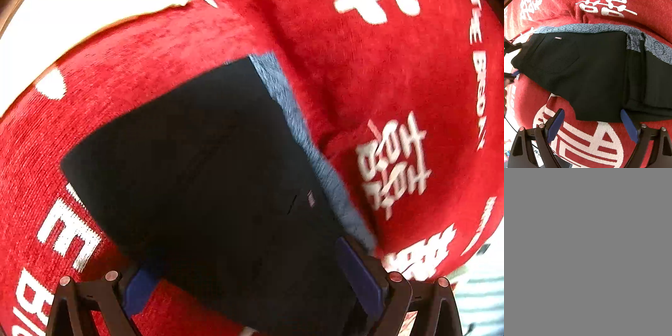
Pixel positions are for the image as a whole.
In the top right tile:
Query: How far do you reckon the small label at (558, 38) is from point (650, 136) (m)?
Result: 0.25 m.
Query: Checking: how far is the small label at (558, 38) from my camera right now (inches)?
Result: 7 in.
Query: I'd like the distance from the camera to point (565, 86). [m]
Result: 0.15 m.
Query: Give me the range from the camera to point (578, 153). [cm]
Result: 12 cm.
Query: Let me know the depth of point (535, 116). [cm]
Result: 17 cm.
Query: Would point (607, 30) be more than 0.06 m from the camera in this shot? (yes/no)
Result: Yes.
